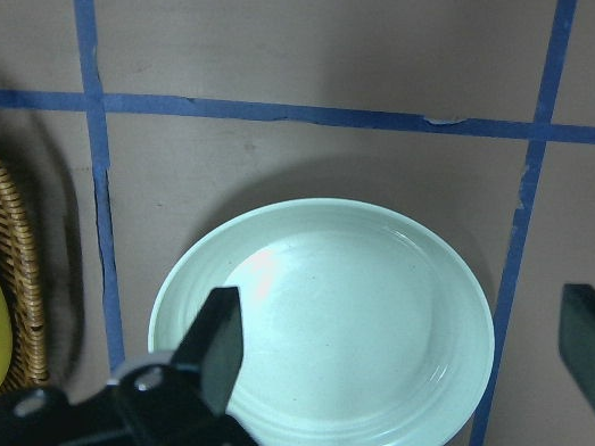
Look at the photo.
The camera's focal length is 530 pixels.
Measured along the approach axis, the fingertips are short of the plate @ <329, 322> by 0.144 m.
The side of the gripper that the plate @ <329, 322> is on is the left.
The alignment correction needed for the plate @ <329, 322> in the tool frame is 0.034 m to the left and 0.083 m down.
